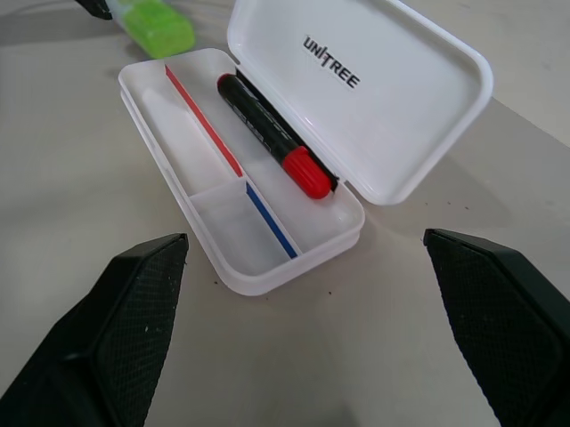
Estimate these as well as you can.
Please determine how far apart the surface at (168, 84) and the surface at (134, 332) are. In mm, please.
About 251 millimeters
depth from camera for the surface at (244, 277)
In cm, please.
About 17.0 centimeters
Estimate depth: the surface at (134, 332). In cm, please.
About 6.6 centimeters
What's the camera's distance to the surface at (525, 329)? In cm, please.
About 6.2 centimeters
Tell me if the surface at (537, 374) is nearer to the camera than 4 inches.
Yep
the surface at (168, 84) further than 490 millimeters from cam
Nope
